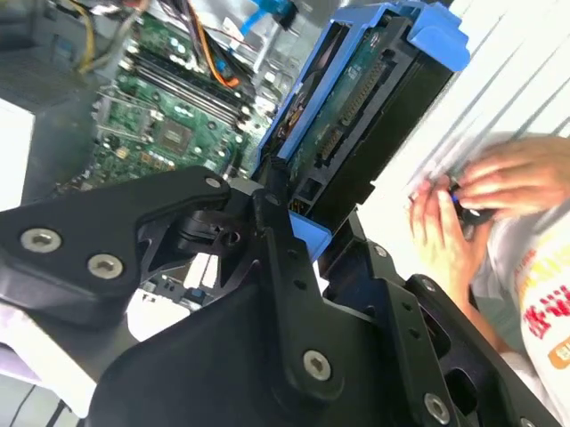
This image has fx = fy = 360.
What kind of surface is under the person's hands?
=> A white surface with grooves or stripes
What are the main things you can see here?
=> Black gripper, green circuit board, blue-and-black drive holder, cables, a person's hands
Depth of the point at 356,116 from the viewer?
=> About 11.1 cm
Report the depth value at the spot at 33,321.
=> About 5.9 cm
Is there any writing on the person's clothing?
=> Yes, red and yellow lettering
